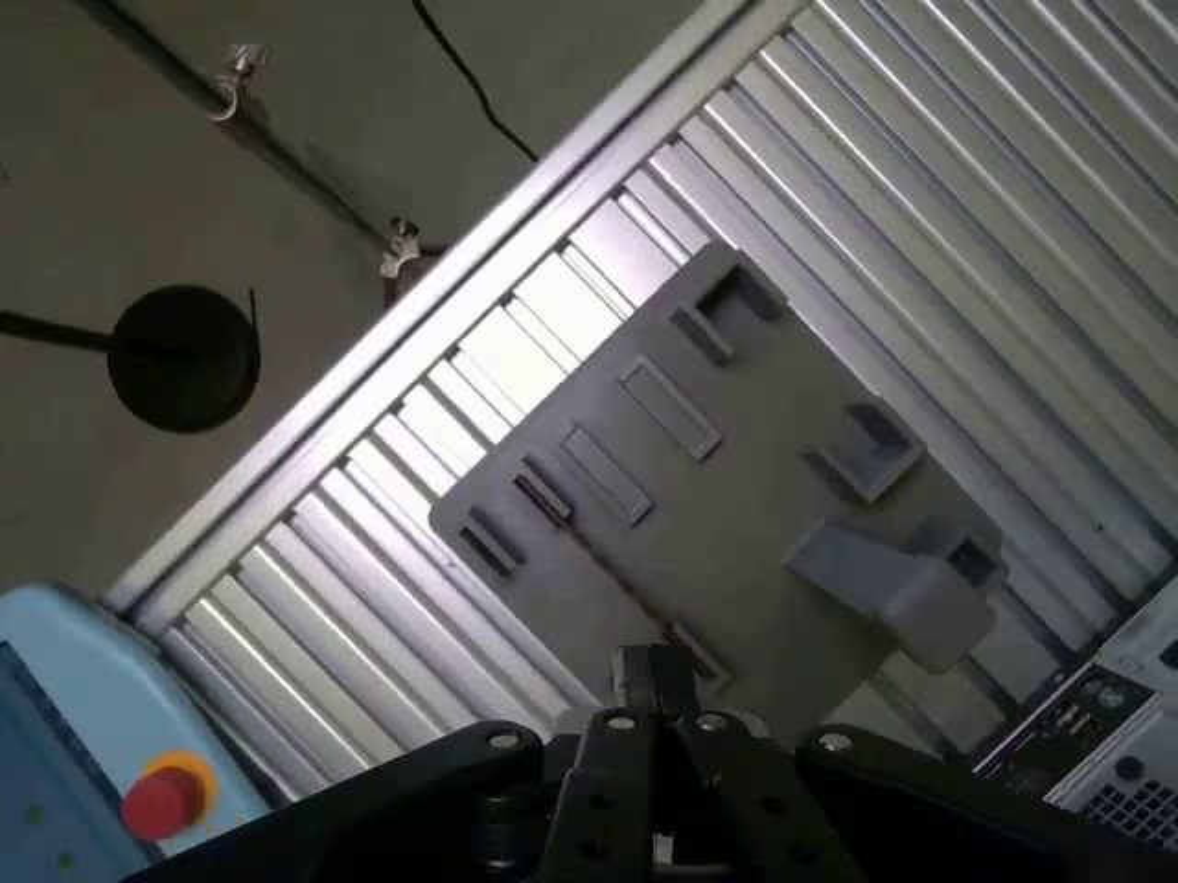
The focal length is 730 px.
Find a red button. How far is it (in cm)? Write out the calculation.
Pixel: (166, 801)
Opposite edges: (148, 775), (177, 832)
Apparent span = sqrt((177 - 148)^2 + (832 - 775)^2) = 64 px
Actual span ≈ 2.9 cm
Distance from the camera = focal length * actual span / apparent span = 730 * 2.9 / 64 = 33.1 cm
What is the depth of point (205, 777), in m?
0.341
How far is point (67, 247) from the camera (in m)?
1.157
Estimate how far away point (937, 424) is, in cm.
37.4
